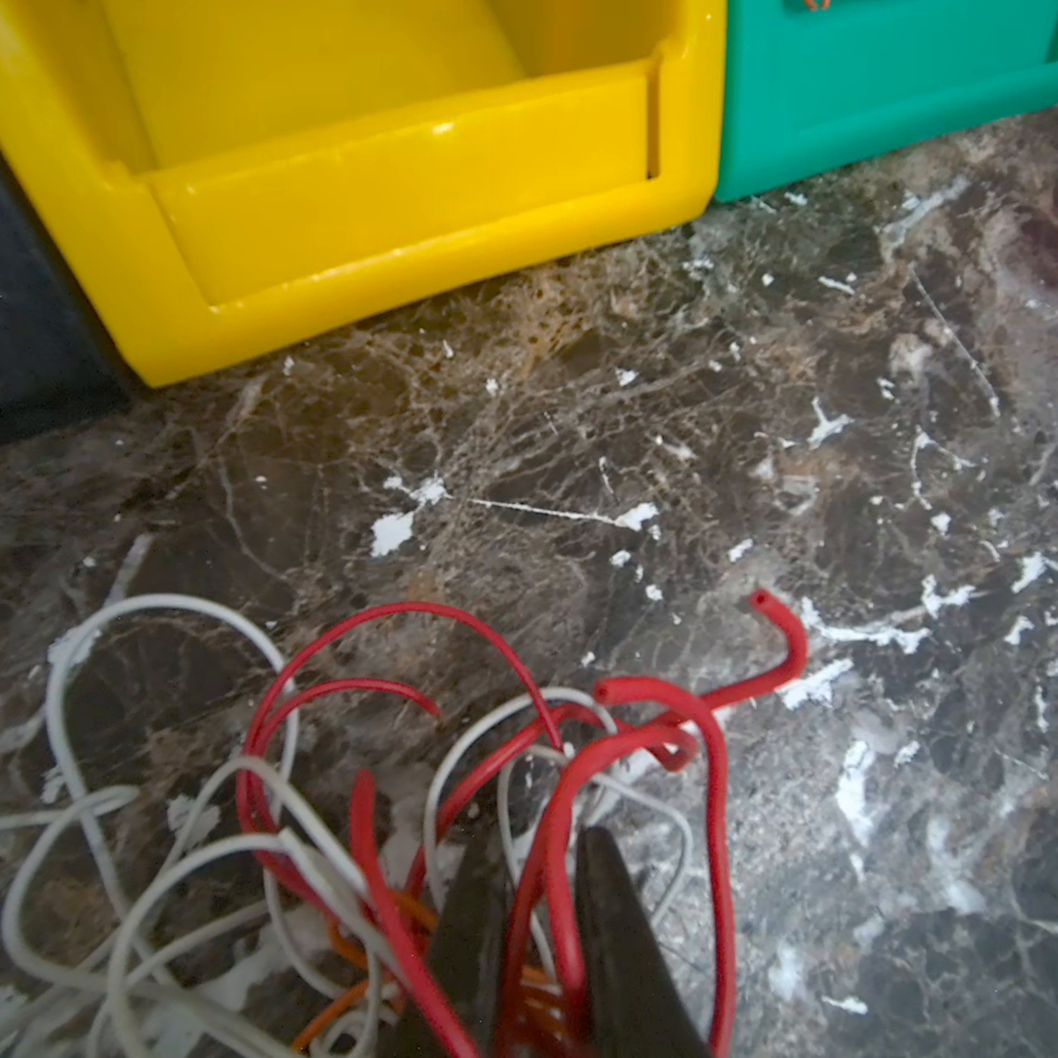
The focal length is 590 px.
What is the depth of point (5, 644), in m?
0.113
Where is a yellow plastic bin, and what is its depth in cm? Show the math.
Pixel: (283, 167)
Opposite edges: (26, 192), (711, 192)
Size in pixels = 711 - 26 = 685 px
Physical size ~ 11.8 cm
Distance from the camera = focal length * physical size / size in pixels = 590 * 11.8 / 685 = 10.2 cm
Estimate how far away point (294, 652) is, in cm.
12.1
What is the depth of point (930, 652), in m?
0.142
